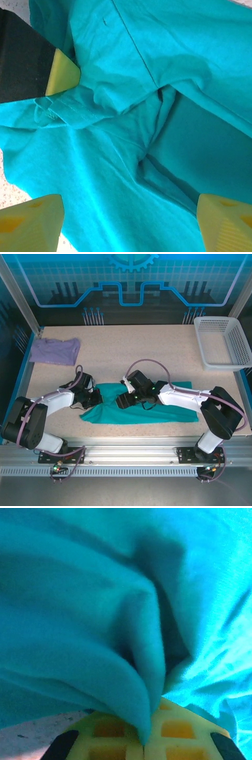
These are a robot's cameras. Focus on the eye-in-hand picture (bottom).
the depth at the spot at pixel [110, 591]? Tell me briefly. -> Approximately 3.0 in.
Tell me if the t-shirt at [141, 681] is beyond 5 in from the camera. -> Nope.
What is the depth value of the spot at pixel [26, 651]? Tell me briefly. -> It's about 2.7 in away.
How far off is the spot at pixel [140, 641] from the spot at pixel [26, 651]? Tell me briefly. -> 1.5 in or so.
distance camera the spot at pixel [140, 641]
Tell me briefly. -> Maybe 3.0 in.
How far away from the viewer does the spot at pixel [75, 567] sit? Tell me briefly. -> It's about 2.8 in away.
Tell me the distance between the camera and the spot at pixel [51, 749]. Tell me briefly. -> It's 2.2 in away.
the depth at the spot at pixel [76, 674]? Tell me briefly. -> 2.9 in or so.
